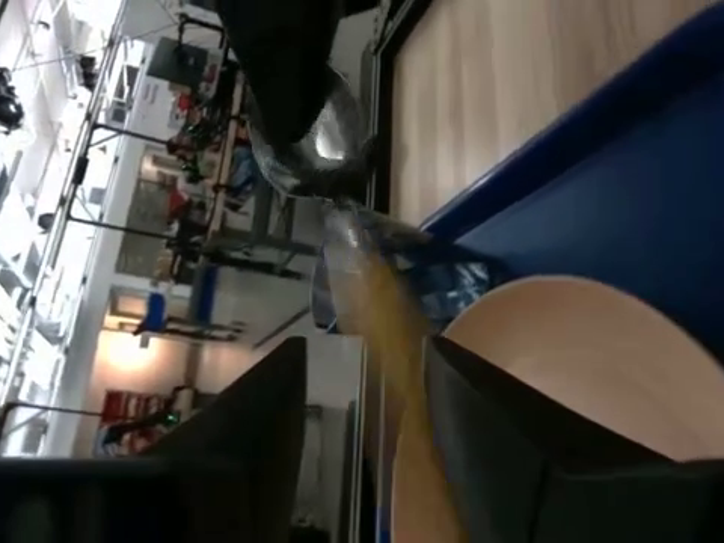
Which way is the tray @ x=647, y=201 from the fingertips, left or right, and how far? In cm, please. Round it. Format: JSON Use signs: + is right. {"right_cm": 15}
